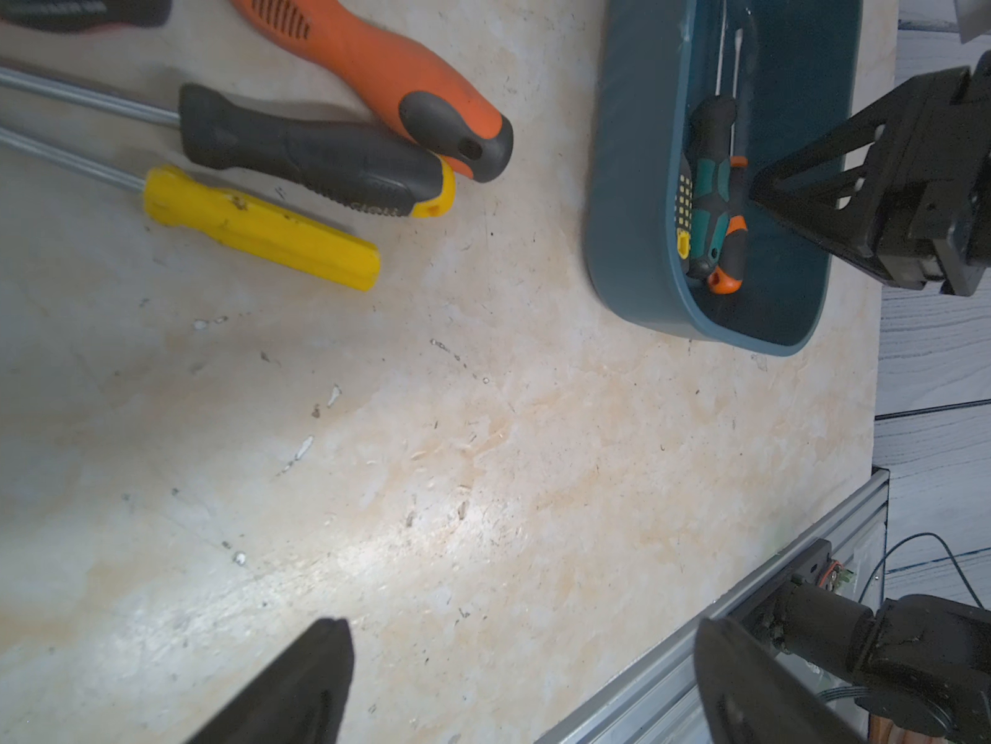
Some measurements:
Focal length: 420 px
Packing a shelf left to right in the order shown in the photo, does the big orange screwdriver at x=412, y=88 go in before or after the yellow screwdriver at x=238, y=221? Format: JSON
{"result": "after"}

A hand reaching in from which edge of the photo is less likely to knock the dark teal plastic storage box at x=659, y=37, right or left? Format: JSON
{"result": "left"}

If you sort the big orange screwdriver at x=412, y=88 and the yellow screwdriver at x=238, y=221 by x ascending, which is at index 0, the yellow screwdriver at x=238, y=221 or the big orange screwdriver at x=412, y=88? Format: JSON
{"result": "the yellow screwdriver"}

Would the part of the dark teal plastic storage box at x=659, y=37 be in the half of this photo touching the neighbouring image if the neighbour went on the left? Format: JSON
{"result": "no"}

